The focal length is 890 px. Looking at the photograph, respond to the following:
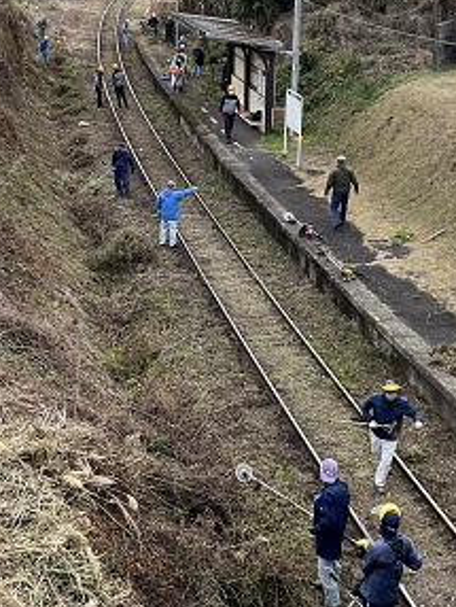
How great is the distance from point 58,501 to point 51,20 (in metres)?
40.0

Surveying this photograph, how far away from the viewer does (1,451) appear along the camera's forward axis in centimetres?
719

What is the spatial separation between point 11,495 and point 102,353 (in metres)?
4.98

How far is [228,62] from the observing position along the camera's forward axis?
27294 mm

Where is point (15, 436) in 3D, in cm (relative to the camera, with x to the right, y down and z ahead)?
(-175, 109, 750)

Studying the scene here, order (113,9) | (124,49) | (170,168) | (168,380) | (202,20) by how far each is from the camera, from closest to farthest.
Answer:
(168,380) → (170,168) → (202,20) → (124,49) → (113,9)

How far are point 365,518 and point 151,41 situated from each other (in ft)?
113

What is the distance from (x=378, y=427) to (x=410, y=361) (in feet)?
8.76

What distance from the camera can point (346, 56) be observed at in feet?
86.7

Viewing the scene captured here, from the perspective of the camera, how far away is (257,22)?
106 feet

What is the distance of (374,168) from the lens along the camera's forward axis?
20.9 m

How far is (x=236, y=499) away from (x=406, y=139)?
13724 mm

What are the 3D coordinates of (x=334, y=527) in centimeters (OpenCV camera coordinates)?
(92, 193, 788)

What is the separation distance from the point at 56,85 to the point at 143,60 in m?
6.71

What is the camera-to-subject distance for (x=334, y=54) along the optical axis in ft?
90.3

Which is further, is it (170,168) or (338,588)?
(170,168)

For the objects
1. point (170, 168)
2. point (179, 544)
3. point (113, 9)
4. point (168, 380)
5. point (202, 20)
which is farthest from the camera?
point (113, 9)

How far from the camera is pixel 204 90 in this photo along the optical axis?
1204 inches

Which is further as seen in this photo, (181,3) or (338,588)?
(181,3)

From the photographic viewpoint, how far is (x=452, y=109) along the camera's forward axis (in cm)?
2048

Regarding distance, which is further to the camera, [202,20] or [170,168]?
[202,20]

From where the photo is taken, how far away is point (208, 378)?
12.4m

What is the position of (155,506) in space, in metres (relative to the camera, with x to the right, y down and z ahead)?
(-0.65, 1.81, 8.18)
